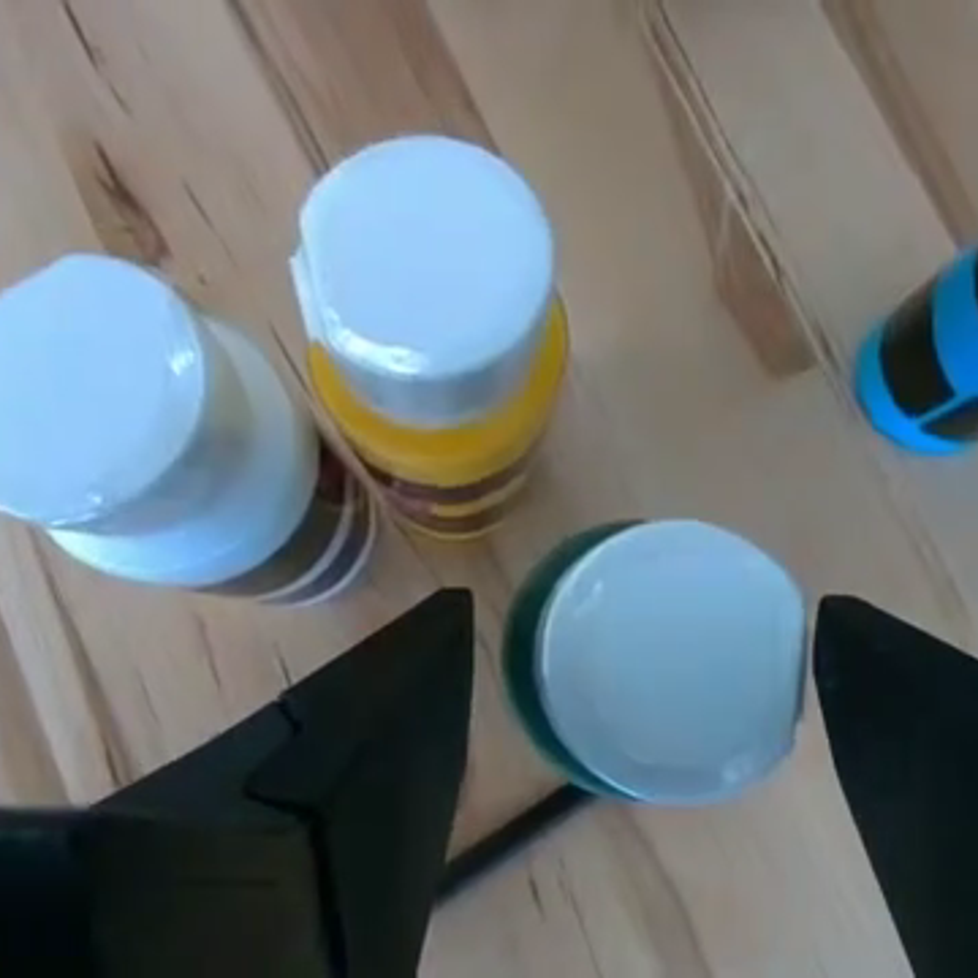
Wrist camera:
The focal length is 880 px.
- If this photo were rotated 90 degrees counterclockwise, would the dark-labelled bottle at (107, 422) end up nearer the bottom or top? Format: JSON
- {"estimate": "bottom"}
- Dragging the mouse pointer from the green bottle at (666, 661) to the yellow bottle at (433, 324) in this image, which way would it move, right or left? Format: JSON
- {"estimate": "left"}
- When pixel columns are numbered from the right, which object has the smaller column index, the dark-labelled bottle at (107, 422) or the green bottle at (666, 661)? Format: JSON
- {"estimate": "the green bottle"}
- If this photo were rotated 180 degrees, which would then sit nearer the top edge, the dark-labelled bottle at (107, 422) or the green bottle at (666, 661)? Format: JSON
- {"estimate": "the green bottle"}
